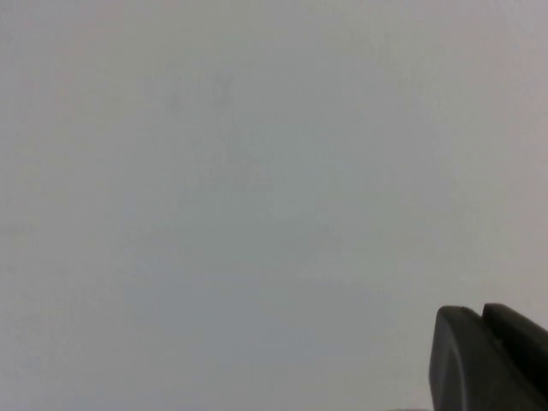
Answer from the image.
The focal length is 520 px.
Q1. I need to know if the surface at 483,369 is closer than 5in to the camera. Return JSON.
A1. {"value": true}

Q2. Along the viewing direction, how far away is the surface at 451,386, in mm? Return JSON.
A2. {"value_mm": 96}

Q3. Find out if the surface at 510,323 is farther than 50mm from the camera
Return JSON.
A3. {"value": true}

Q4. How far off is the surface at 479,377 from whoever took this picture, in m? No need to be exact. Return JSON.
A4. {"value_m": 0.08}

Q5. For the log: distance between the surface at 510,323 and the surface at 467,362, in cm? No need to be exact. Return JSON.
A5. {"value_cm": 2}

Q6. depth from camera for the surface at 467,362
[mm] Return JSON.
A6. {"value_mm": 86}

